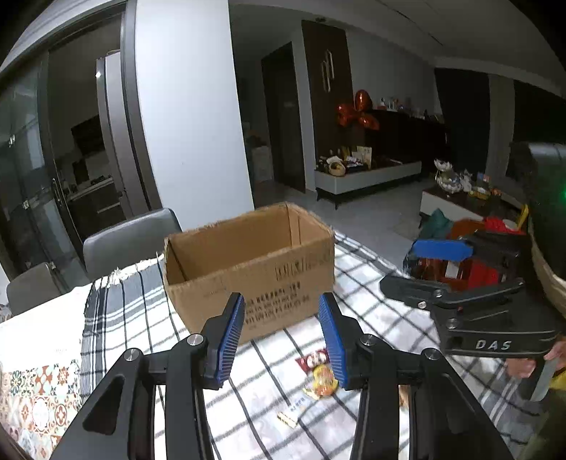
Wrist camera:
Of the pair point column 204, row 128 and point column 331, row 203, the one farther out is point column 331, row 203.
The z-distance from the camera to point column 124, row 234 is 57 centimeters.
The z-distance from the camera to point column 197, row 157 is 122 centimeters.
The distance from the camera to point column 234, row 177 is 139 centimeters.
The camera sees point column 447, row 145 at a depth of 326 centimeters.
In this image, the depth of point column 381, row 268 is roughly 44 centimeters.
